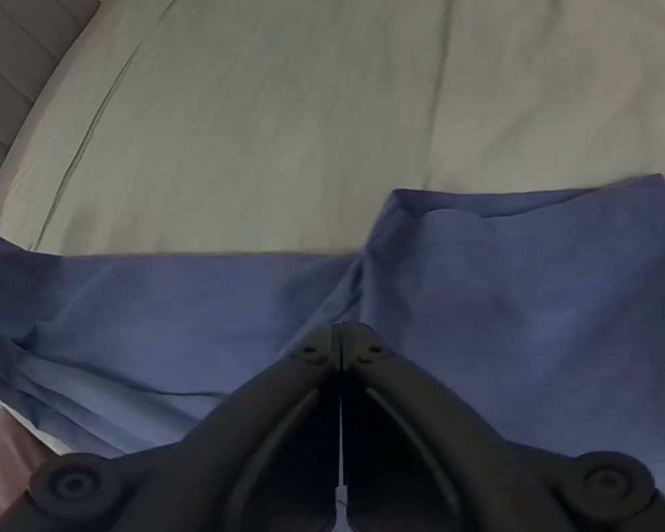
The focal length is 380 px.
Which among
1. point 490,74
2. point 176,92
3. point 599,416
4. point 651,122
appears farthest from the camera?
point 176,92

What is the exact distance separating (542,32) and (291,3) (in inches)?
10.51

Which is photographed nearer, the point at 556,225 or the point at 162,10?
the point at 556,225

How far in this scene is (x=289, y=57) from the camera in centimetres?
30.3

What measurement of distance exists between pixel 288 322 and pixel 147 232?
7.07 inches

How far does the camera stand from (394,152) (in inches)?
8.90

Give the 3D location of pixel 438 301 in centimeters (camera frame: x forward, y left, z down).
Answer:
(18.3, -5.1, 1.8)

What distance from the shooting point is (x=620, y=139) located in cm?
16.4

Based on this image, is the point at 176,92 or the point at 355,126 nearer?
the point at 355,126

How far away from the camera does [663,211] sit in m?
0.141

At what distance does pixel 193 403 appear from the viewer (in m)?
0.233

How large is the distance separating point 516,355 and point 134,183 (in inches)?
13.96

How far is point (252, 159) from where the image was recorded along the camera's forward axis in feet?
0.915

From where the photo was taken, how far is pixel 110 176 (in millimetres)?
374

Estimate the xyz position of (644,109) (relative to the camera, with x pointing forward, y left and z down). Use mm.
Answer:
(160, -184, -78)

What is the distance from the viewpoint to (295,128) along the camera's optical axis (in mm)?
270

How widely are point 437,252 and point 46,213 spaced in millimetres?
511

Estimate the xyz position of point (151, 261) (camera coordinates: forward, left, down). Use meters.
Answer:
(0.282, 0.141, 0.002)

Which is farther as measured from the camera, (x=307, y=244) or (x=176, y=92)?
(x=176, y=92)

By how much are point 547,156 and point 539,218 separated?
39 millimetres

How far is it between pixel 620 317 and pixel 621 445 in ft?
0.193

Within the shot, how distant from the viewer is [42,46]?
746mm

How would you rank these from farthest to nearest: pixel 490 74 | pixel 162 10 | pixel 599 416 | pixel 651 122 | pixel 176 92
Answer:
pixel 162 10
pixel 176 92
pixel 490 74
pixel 651 122
pixel 599 416
